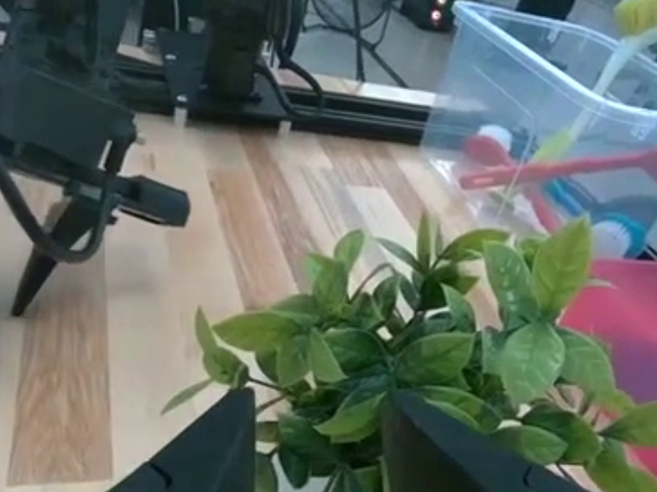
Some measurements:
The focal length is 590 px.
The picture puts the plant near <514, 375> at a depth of 15.6 centimeters.
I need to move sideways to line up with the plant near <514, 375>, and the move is 5.6 centimeters to the right.
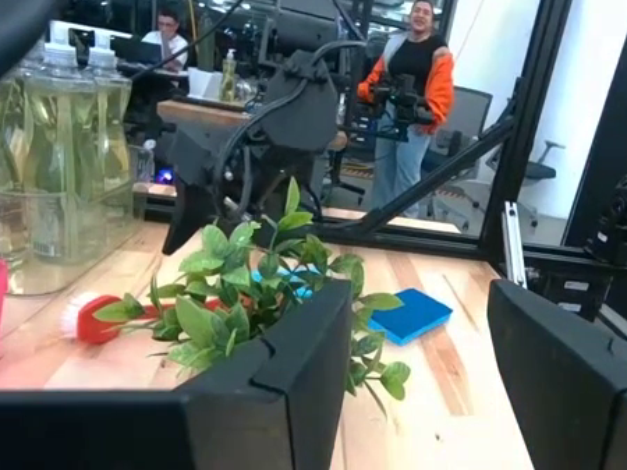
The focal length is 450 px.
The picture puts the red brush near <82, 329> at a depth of 36.6 centimeters.
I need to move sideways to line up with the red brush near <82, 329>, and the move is 25.6 centimeters to the left.
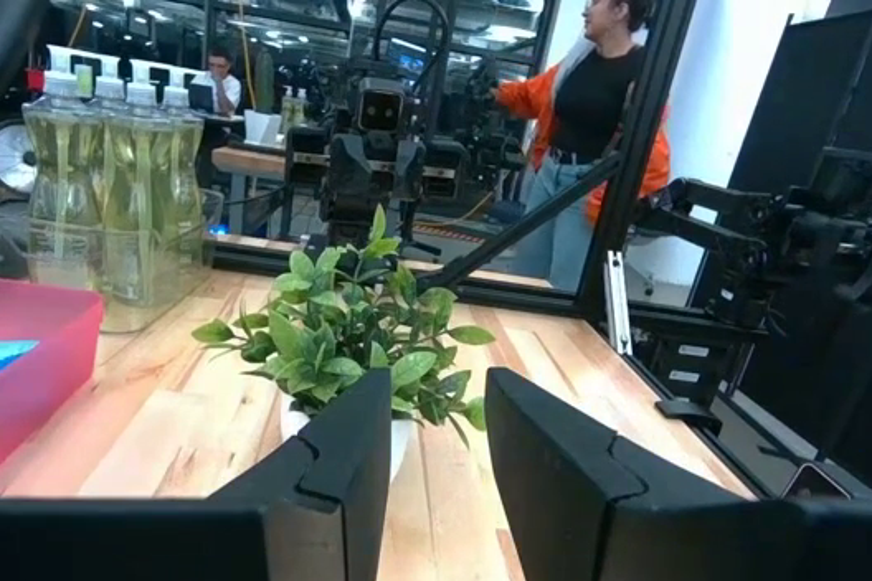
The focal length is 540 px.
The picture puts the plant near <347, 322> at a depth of 29.7 centimeters.
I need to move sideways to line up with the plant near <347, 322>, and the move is 3.6 centimeters to the left.
